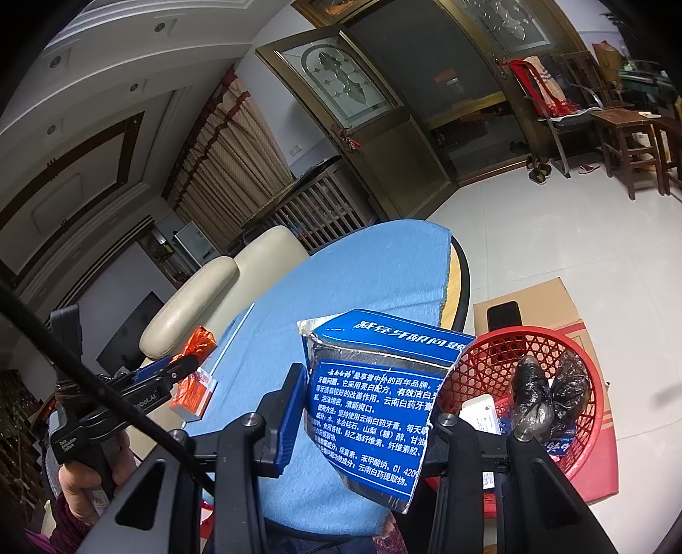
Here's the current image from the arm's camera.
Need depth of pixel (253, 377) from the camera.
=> About 56.6 centimetres
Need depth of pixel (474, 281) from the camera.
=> About 126.4 centimetres
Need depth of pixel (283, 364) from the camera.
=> About 53.2 centimetres
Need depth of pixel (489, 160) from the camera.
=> About 218.1 centimetres
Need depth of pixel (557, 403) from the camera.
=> About 20.4 centimetres
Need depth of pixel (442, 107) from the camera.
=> About 191.9 centimetres
